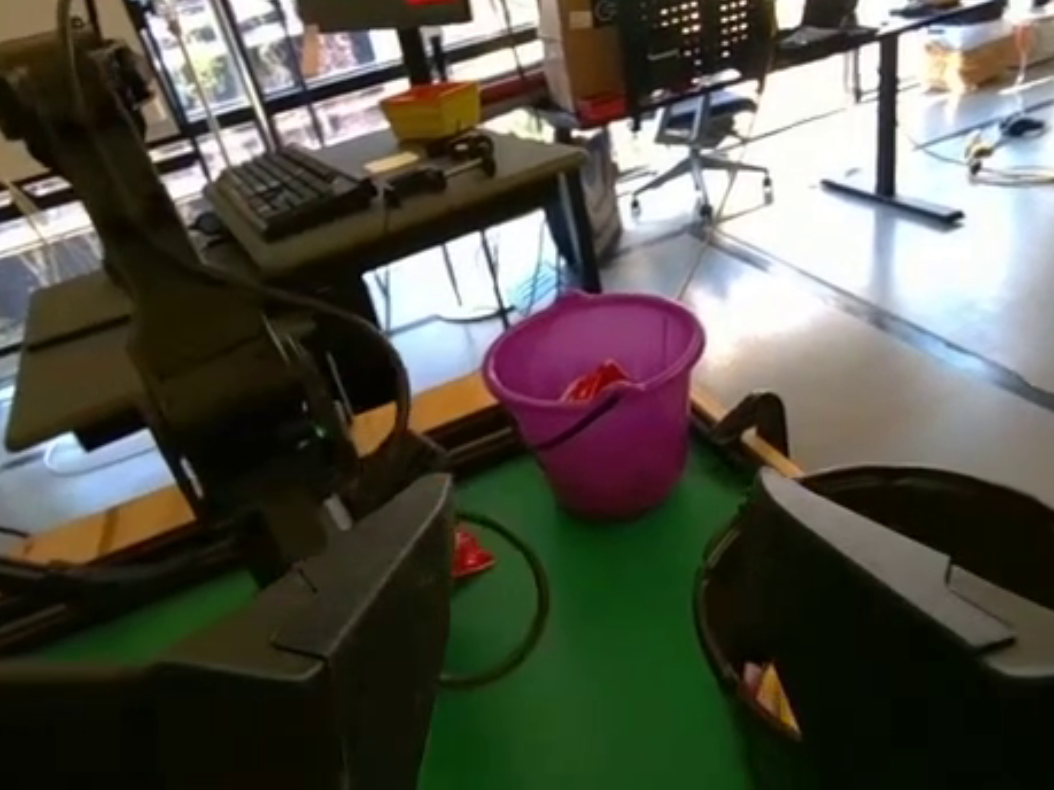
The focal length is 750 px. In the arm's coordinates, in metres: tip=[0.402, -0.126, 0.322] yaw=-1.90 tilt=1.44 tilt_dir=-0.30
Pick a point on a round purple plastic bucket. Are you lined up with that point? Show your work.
Round purple plastic bucket: at (607, 444)
Where the gripper would land if lowered vertically: below the image
Gap right in the image ≈ -0.007 m
Gap up in the image ≈ 0.351 m
Image right, in the arm's axes = (cos(yaw), sin(yaw)) = (cos(-1.90), sin(-1.90)) = (-0.323, -0.946)
Image up, in the arm's axes = (-sin(yaw), cos(yaw)) = (0.946, -0.323)
Move = gap right × image right + gap up × image up = -0.007 × (-0.323, -0.946) + 0.351 × (0.946, -0.323) = (0.334, -0.107) m
New position = tip + move = (0.402, -0.126) + (0.334, -0.107) = (0.736, -0.233) m
Length of the move = √(0.334² + (-0.107)²) = 0.351 m
Lined up (within 0.02 m)? 0.351 ≥ 0.02, so no
